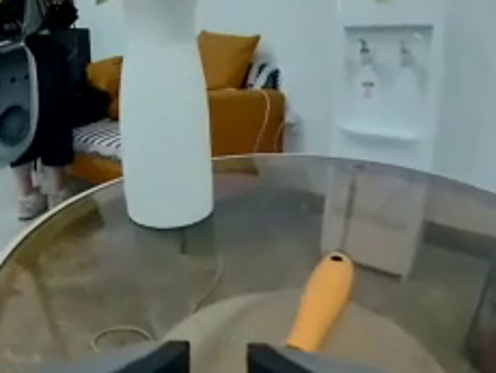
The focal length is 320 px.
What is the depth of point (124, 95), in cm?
30.1
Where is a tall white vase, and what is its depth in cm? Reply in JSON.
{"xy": [167, 164], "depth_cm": 30.6}
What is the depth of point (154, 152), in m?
0.303
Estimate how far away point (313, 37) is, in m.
1.241
